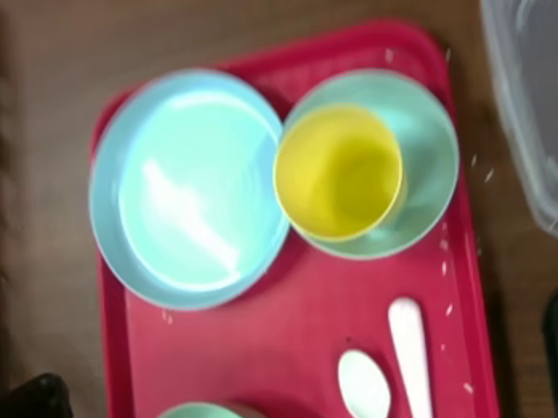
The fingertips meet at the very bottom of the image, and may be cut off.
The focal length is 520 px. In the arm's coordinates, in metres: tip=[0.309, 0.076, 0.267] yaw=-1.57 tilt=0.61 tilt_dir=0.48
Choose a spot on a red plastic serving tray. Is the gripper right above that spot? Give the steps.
Red plastic serving tray: at (250, 353)
Where the gripper would land: (439, 299)
Error right in the image ≈ -0.142 m
Error up in the image ≈ -0.044 m
Image right, in the arm's axes = (cos(yaw), sin(yaw)) = (cos(-1.57), sin(-1.57)) = (0.001, -1.000)
Image up, in the arm's axes = (-sin(yaw), cos(yaw)) = (1.000, 0.001)
Move = error right · image right + error up · image up = -0.142 · (0.001, -1.000) + (-0.044) · (1.000, 0.001) = (-0.044, 0.142) m
New position = tip + move = (0.309, 0.076) + (-0.044, 0.142) = (0.265, 0.218) m
Distance to move = √((-0.044)² + 0.142²) = 0.149 m
Lined up (within 0.02 m)? 0.149 ≥ 0.02, so no
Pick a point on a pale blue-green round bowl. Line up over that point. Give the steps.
Pale blue-green round bowl: at (186, 218)
Where the gripper would land: (439, 299)
Error right in the image ≈ -0.199 m
Error up in the image ≈ 0.060 m
Image right, in the arm's axes = (cos(yaw), sin(yaw)) = (cos(-1.57), sin(-1.57)) = (0.001, -1.000)
Image up, in the arm's axes = (-sin(yaw), cos(yaw)) = (1.000, 0.001)
Move = error right · image right + error up · image up = -0.199 · (0.001, -1.000) + 0.060 · (1.000, 0.001) = (0.060, 0.199) m
New position = tip + move = (0.309, 0.076) + (0.060, 0.199) = (0.369, 0.275) m
Distance to move = √(0.060² + 0.199²) = 0.208 m
Lined up to begin with (within 0.02 m)? 0.208 ≥ 0.02, so no
